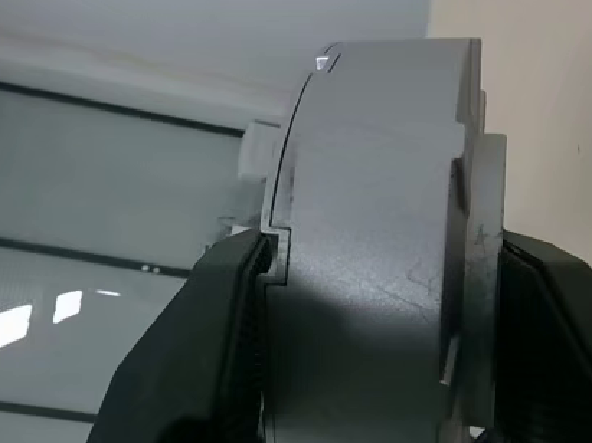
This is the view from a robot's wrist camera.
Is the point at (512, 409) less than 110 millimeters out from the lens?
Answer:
Yes.
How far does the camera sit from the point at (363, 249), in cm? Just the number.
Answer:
7.6
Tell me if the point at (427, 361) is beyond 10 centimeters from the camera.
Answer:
No.
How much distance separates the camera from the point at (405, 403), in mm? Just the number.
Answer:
74
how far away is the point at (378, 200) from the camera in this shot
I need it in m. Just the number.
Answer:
0.077
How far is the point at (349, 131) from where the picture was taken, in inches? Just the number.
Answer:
3.2
